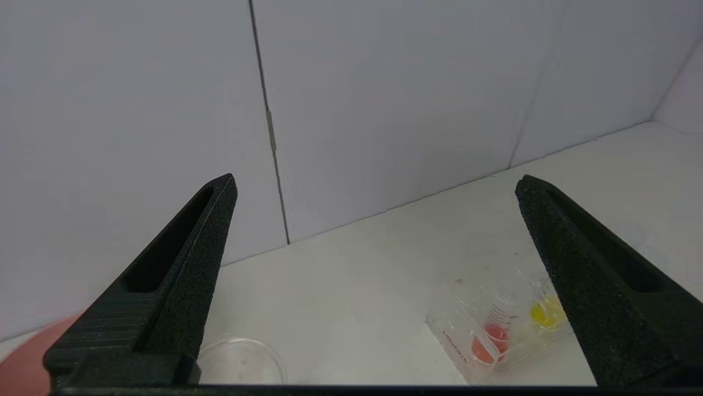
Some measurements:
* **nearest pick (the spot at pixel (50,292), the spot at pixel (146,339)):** spot at pixel (146,339)
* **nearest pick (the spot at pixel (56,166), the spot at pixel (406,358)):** spot at pixel (56,166)
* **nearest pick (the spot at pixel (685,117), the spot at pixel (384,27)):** spot at pixel (384,27)
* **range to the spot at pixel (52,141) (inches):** 11
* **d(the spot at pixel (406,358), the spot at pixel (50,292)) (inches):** 15
